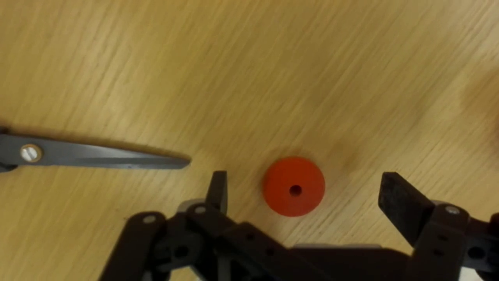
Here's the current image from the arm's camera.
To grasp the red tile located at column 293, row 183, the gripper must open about 0.037 metres.
